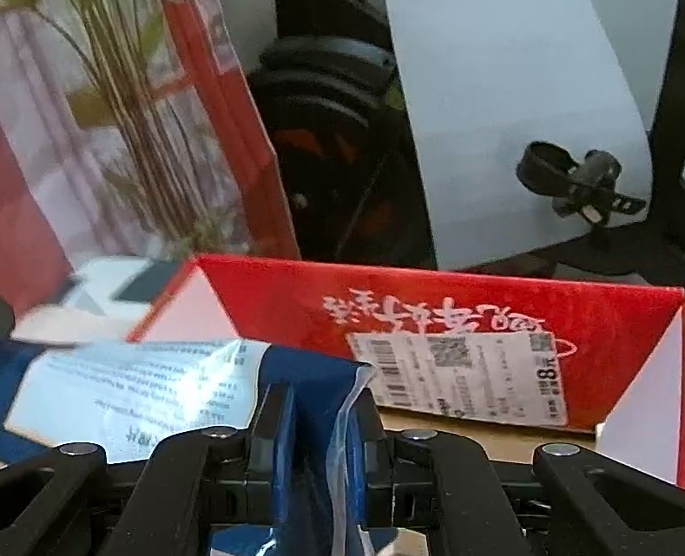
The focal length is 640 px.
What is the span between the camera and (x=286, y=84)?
102.7cm

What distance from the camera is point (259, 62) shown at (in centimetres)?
104.6

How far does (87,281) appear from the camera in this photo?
0.70 metres

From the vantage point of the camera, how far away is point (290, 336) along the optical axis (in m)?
0.44

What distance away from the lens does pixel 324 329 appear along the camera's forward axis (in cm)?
42.0

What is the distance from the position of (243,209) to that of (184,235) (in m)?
0.12

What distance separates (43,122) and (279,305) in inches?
16.36

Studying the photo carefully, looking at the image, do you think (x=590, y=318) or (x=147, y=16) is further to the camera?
(x=147, y=16)

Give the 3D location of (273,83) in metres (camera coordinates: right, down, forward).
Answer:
(-0.114, -0.321, 1.035)

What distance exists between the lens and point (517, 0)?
0.88 meters

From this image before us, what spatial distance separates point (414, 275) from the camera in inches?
14.39

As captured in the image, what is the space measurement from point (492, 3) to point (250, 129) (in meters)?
0.41

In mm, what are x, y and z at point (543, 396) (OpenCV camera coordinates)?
(122, 73, 378)

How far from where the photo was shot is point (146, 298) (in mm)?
646

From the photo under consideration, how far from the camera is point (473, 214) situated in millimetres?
886

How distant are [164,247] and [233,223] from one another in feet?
0.44

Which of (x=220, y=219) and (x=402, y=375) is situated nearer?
(x=402, y=375)

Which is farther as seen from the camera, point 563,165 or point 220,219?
point 220,219

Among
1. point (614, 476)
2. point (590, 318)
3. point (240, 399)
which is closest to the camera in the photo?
point (614, 476)

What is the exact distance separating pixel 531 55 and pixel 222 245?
527 millimetres

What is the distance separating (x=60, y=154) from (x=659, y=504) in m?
0.72

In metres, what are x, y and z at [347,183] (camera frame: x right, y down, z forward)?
(0.009, -0.161, 1.096)

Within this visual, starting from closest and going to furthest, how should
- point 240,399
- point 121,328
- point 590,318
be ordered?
point 240,399
point 590,318
point 121,328
